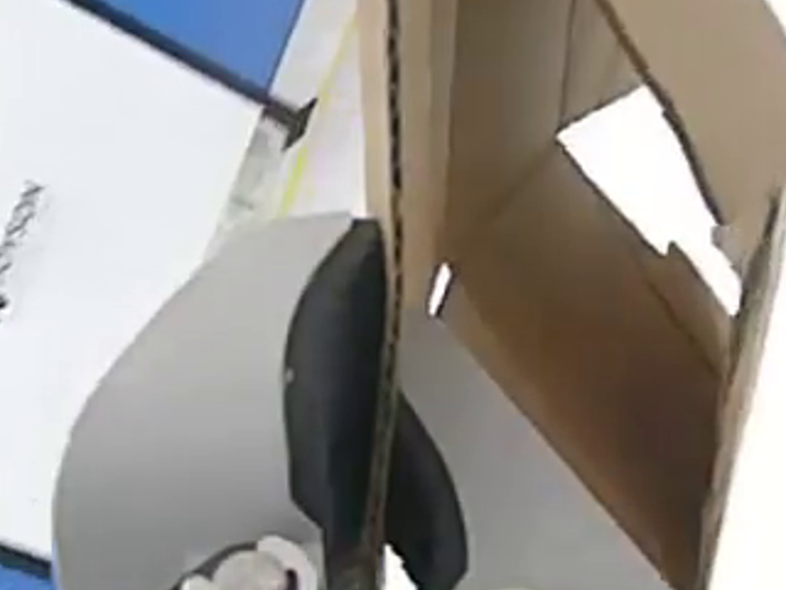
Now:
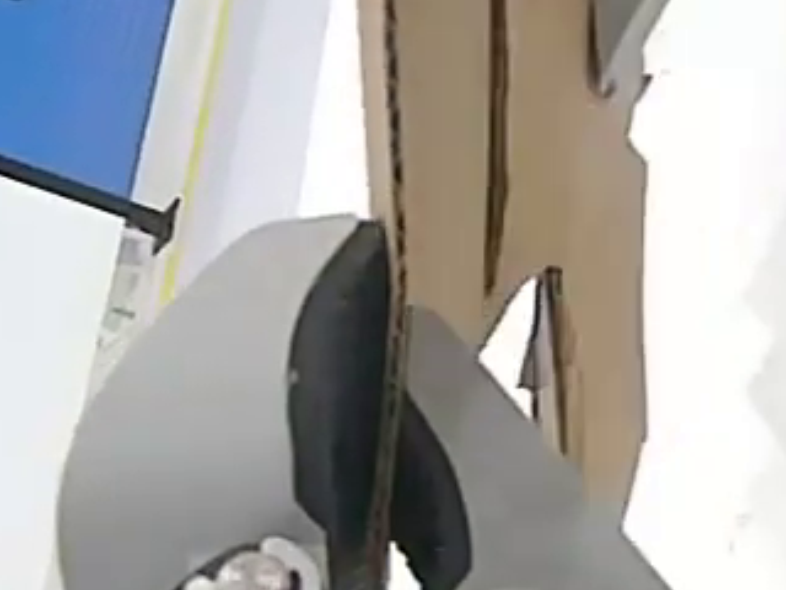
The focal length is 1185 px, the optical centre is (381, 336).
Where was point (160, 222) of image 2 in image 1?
[295, 119]
